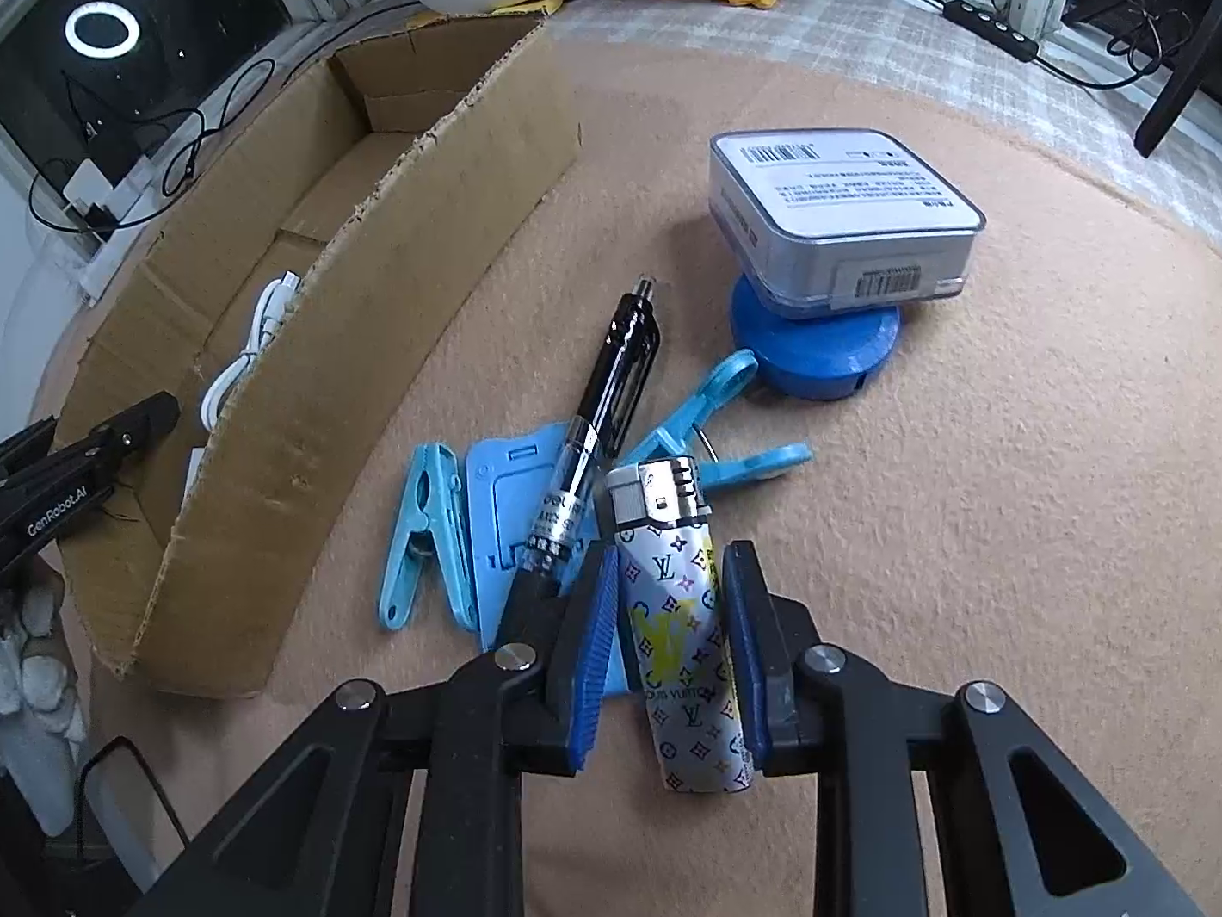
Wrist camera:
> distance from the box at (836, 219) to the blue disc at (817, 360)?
3.7 centimetres
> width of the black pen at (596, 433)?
1.4 centimetres
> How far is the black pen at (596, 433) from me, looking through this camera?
13.8 centimetres
